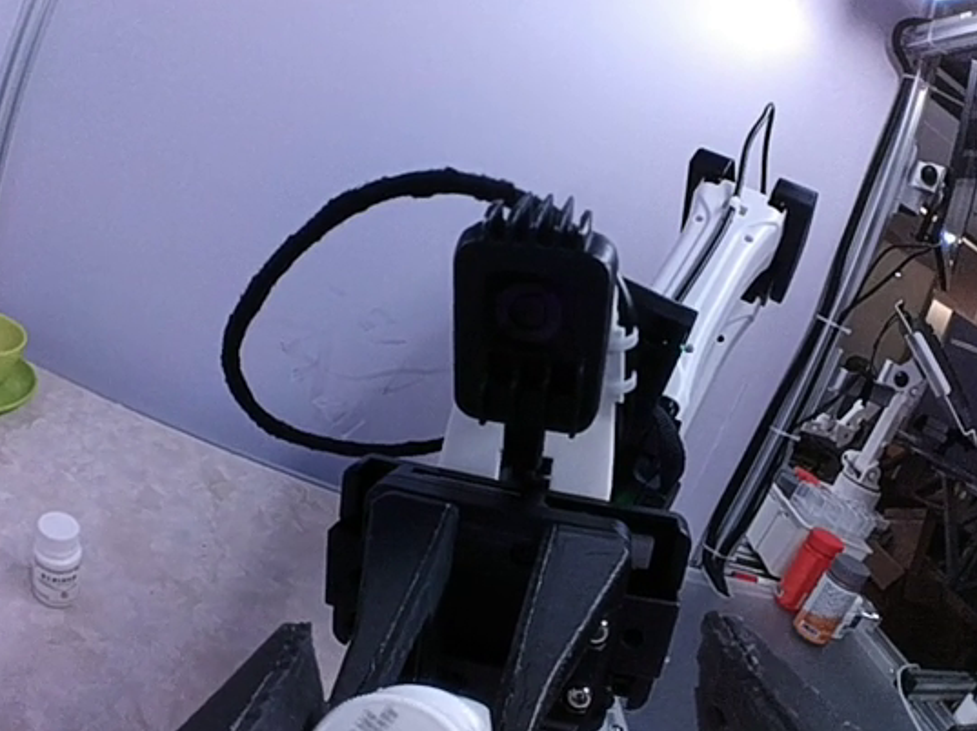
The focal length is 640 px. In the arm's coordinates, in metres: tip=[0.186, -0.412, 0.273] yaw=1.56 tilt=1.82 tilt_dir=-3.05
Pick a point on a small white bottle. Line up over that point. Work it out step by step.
Small white bottle: at (57, 553)
Going straight down, the gripper lands at: (478, 715)
Gap right in the image: about -0.217 m
Gap up in the image: about 0.202 m
Image right, in the arm's axes = (cos(yaw), sin(yaw)) = (cos(1.56), sin(1.56)) = (0.011, 1.000)
Image up, in the arm's axes = (-sin(yaw), cos(yaw)) = (-1.000, 0.011)
Move = gap right * image right + gap up * image up = -0.217 * (0.011, 1.000) + 0.202 * (-1.000, 0.011) = (-0.204, -0.215) m
Goal = tip + move = (0.186, -0.412) + (-0.204, -0.215) = (-0.018, -0.627) m
Length of the move = sqrt((-0.204)^2 + (-0.215)^2) = 0.296 m
Lined up to begin with (within 0.02 m)? 0.296 >= 0.02, so no
